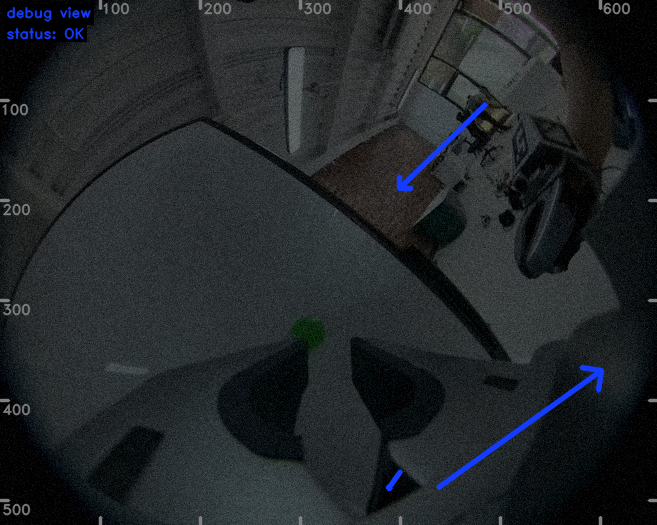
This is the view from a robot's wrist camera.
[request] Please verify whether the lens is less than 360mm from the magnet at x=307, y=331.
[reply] yep
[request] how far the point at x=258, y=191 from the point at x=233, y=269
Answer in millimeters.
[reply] 130
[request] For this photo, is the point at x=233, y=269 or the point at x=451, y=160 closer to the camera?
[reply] point at x=233, y=269
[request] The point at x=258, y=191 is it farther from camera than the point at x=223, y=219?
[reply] yep
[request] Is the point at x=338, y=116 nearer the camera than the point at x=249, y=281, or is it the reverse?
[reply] point at x=249, y=281
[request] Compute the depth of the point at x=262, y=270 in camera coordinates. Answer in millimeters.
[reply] 179
